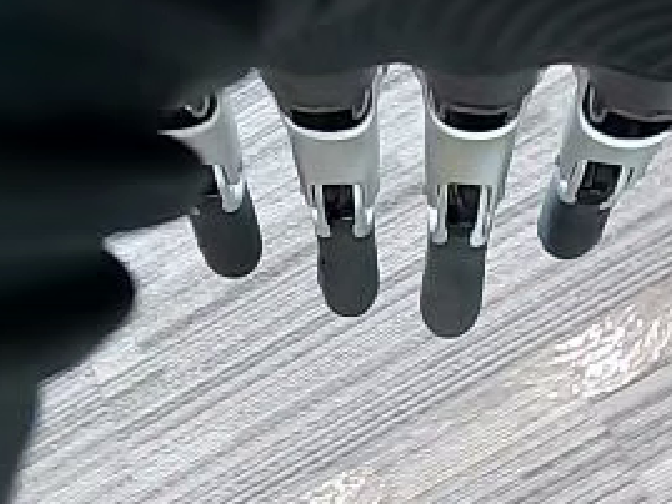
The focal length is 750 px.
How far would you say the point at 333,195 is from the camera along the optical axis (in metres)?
0.155

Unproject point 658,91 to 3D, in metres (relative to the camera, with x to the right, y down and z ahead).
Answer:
(0.050, -0.025, 0.116)

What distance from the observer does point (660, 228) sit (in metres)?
0.577

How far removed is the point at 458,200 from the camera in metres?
0.160

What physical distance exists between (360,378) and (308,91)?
1.679 ft

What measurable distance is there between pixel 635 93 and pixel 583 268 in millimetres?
492

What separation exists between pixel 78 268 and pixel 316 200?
0.339 ft

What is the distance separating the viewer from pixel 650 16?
76 millimetres

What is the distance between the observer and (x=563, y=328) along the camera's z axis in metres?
0.575

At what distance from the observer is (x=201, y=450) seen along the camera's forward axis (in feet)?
2.097

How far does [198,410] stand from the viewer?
2.143 feet

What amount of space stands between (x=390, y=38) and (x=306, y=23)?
17mm

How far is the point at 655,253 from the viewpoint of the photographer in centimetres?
57.2

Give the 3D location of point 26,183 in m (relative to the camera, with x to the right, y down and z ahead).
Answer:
(-0.019, -0.004, 0.049)

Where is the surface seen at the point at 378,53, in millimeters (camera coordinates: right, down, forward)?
(5, -23, 90)

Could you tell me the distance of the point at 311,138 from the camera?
0.460 ft
